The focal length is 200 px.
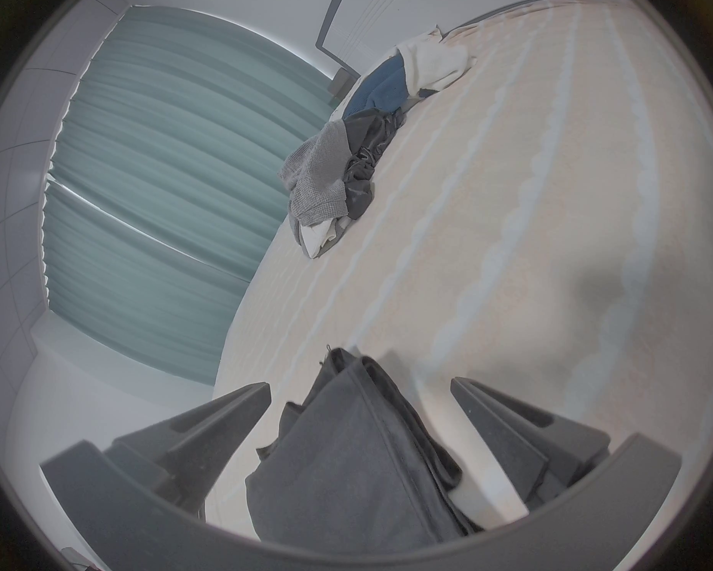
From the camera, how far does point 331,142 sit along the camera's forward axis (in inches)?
10.85

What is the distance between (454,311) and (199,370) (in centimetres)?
275.6

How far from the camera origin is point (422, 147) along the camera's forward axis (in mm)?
224

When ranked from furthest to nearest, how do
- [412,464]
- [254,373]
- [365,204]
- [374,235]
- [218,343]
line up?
[218,343]
[254,373]
[365,204]
[374,235]
[412,464]

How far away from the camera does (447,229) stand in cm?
14.6

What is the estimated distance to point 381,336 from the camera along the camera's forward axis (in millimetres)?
158

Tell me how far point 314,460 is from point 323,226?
10.64 inches

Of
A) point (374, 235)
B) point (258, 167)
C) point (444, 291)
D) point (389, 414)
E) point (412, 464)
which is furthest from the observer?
point (258, 167)

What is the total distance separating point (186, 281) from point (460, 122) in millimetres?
1992

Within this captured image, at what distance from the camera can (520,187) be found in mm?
104

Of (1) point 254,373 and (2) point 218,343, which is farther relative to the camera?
(2) point 218,343

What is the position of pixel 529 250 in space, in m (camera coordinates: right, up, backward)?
(0.098, 0.020, -0.091)

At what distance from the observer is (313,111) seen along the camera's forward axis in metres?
1.139

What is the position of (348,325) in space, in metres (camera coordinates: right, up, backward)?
(-0.008, -0.040, -0.198)

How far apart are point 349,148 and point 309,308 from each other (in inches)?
10.75

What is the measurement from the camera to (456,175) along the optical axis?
0.516ft

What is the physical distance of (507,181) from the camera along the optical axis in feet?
0.374

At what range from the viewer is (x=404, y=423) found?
0.323ft

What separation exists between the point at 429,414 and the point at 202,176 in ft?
5.613

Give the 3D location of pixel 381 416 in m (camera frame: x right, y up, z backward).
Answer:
(0.015, -0.078, -0.106)

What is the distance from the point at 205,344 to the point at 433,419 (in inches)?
93.38

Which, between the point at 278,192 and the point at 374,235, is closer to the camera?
the point at 374,235

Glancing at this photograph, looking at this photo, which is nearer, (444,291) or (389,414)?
(389,414)
